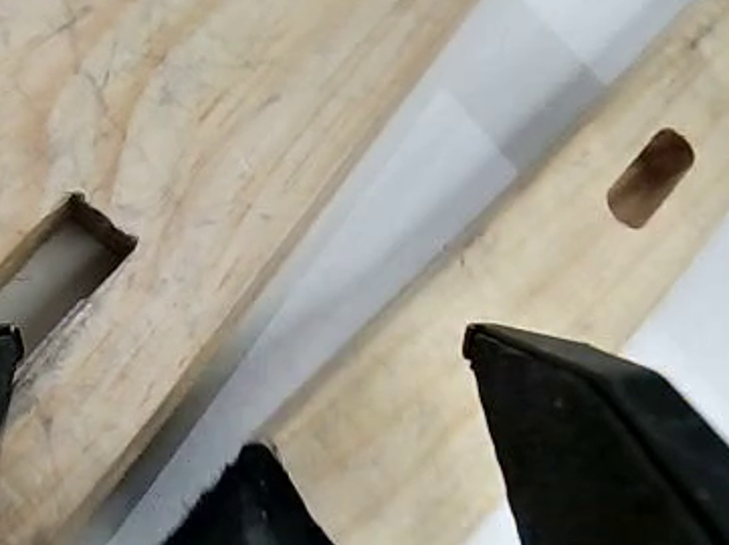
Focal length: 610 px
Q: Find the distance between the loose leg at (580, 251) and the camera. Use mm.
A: 138 mm.
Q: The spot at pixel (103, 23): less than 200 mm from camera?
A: Yes.
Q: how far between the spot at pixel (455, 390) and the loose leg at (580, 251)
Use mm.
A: 42 mm.
